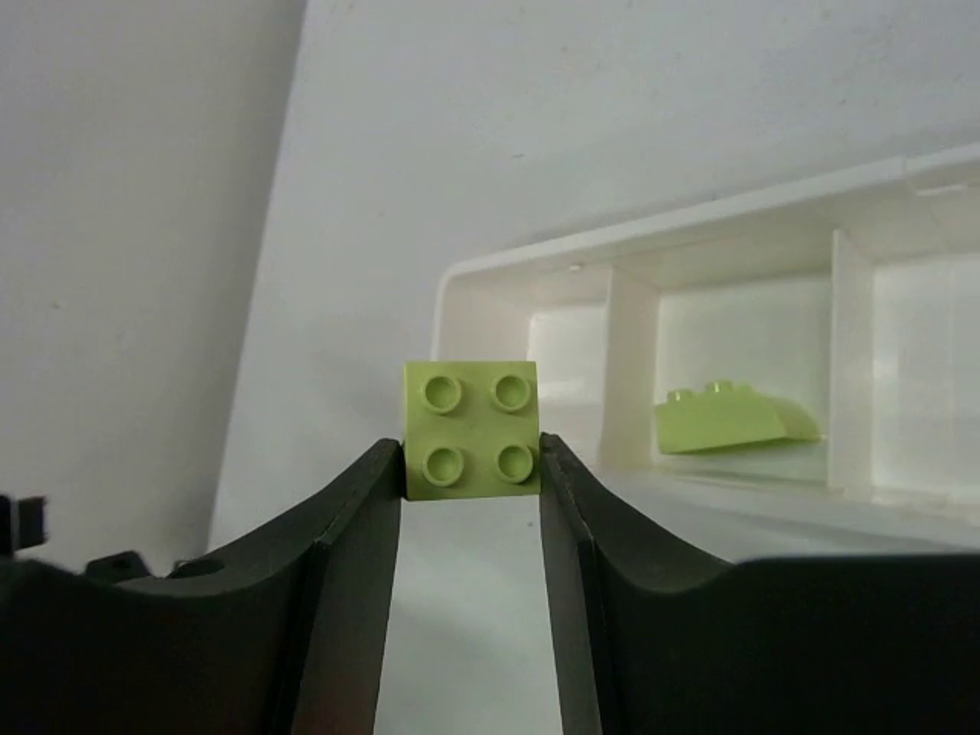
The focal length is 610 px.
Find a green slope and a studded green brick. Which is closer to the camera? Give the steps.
Green slope: at (732, 418), depth ≈ 20.6 cm
Studded green brick: at (470, 429), depth ≈ 14.3 cm
Depths: 14.3 < 20.6
Answer: studded green brick
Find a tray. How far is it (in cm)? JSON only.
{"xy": [513, 279], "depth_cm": 28.6}
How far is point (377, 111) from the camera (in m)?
0.51
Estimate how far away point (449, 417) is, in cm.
14.3
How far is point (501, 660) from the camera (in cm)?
32.1
